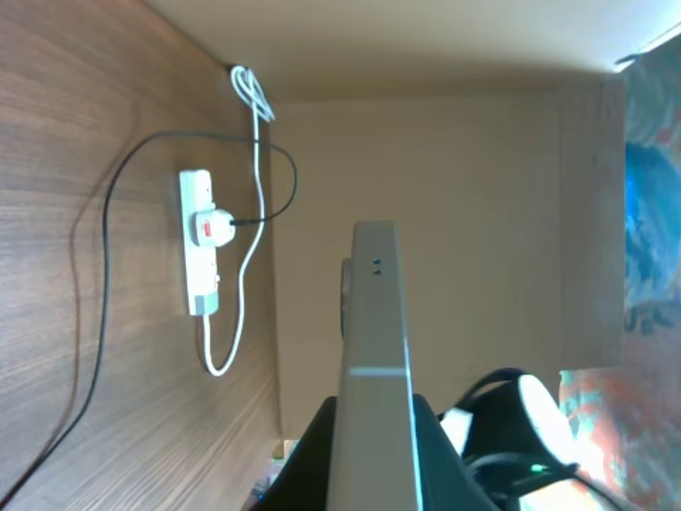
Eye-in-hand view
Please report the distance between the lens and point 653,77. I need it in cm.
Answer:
Approx. 219.9 cm.
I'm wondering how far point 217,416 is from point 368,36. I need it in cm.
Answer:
Approx. 62.8 cm.
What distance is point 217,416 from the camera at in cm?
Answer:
Approx. 75.0 cm.
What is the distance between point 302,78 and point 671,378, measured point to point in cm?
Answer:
Approx. 255.5 cm.
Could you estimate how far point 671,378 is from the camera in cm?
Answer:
Approx. 232.6 cm.
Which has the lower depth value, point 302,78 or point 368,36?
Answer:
Point 368,36.
